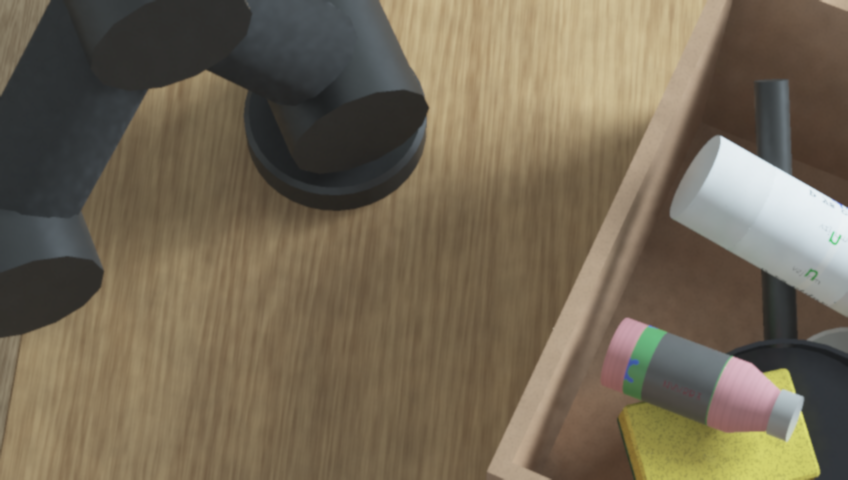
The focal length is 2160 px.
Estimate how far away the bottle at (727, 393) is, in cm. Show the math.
True size ≈ 12.4 cm
Edges: (608, 349), (797, 420)
Size in pixels = √((797 - 608)² + (420 - 349)²) = 202 px
Distance = focal length · true size / size in pixels = 2160 · 12.4 / 202 = 132.6 cm
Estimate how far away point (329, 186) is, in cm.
157.2
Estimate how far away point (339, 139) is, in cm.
151.5
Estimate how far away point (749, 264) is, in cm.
158.3
